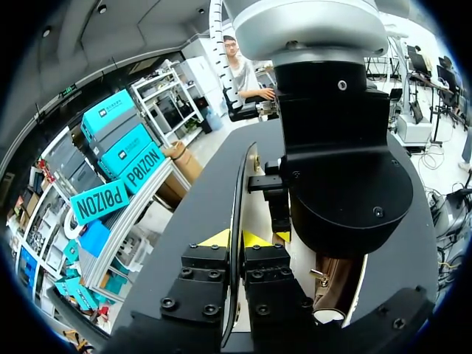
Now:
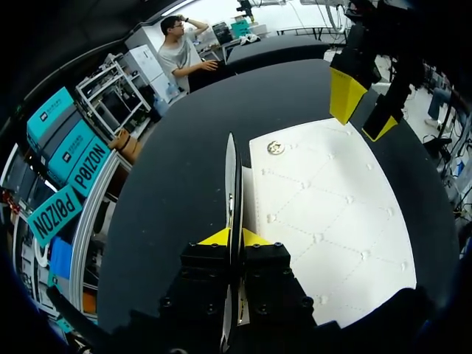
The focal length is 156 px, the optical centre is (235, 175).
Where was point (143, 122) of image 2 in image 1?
[194, 131]
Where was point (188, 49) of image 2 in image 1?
[247, 71]
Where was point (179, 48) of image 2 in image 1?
[239, 69]
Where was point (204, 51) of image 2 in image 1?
[259, 72]
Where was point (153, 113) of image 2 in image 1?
[204, 124]
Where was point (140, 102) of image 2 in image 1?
[193, 112]
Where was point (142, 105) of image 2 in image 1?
[195, 114]
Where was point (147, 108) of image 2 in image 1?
[200, 119]
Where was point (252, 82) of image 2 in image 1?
hidden
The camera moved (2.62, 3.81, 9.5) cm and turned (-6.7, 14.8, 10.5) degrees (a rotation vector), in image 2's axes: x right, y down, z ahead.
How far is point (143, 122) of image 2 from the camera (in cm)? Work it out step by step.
In image 1: (194, 131)
Lens distortion: too large to triangulate
Estimated depth ≈ 302.2 cm
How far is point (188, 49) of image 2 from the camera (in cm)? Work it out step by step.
In image 1: (247, 71)
Lens distortion: too large to triangulate
Estimated depth ≈ 102.5 cm
